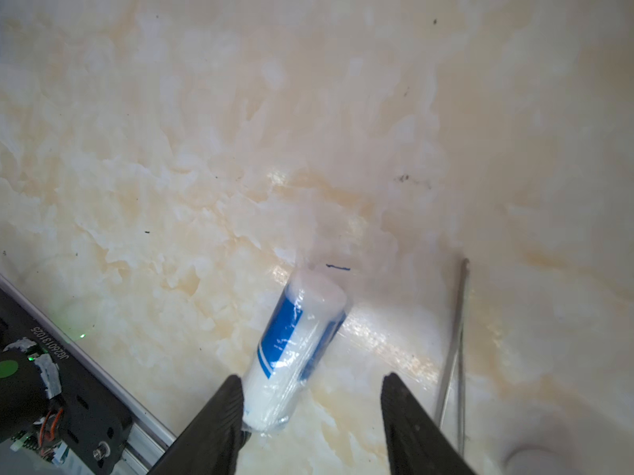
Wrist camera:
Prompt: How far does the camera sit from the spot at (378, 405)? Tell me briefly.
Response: Along the camera's viewing axis, the spot at (378, 405) is 15.3 centimetres out.

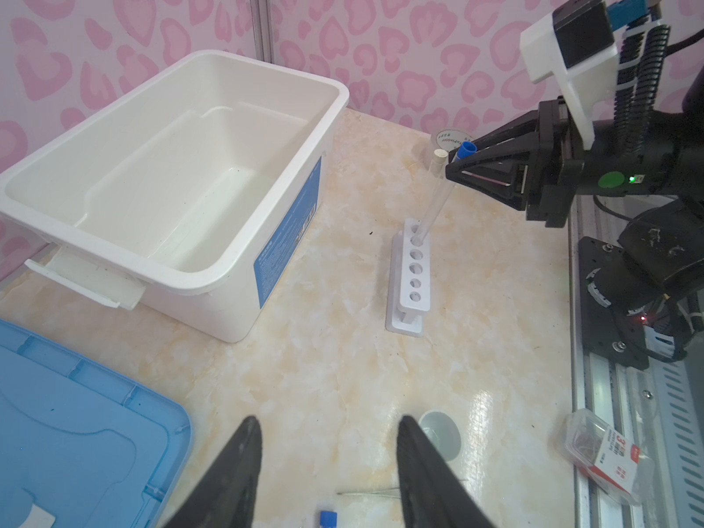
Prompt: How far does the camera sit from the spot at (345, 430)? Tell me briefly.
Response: Along the camera's viewing axis, the spot at (345, 430) is 32.1 centimetres out.

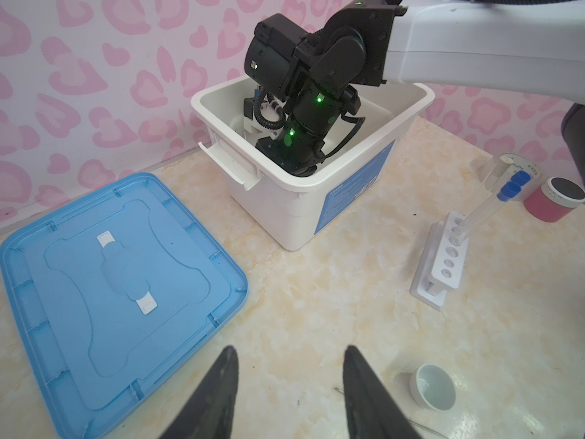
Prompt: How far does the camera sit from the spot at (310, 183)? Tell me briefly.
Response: Along the camera's viewing axis, the spot at (310, 183) is 25.7 centimetres out.

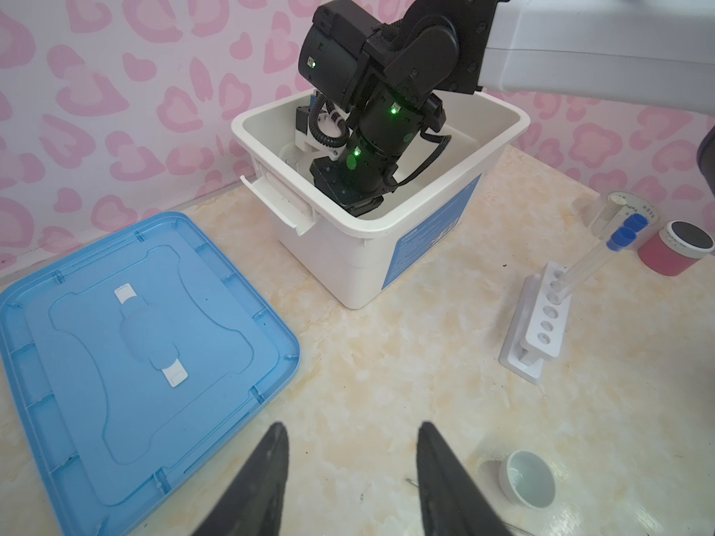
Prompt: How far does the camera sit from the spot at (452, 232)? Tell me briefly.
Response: Along the camera's viewing axis, the spot at (452, 232) is 51.1 centimetres out.

